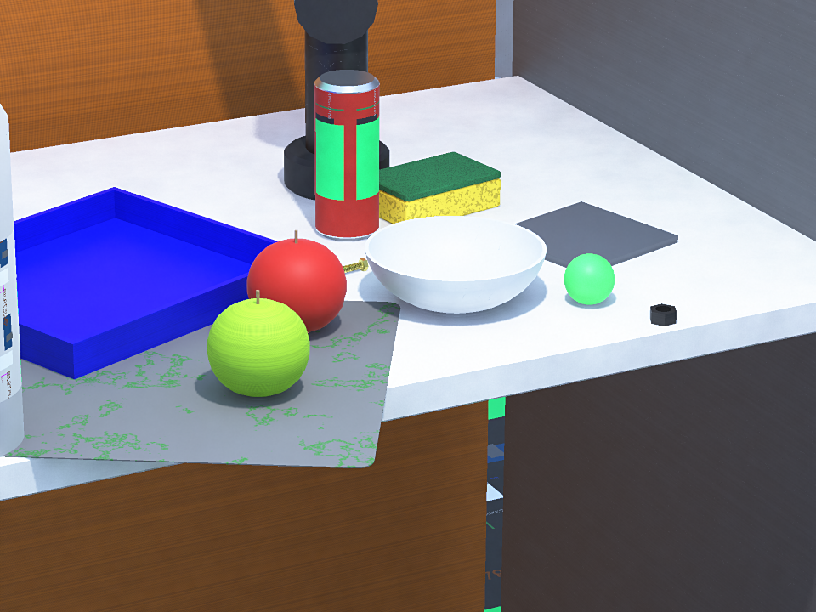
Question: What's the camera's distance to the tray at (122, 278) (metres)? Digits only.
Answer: 2.24

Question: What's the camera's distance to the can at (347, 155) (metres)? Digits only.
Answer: 2.30

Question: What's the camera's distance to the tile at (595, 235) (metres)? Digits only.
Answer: 2.33

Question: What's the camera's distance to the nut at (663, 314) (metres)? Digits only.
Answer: 2.16

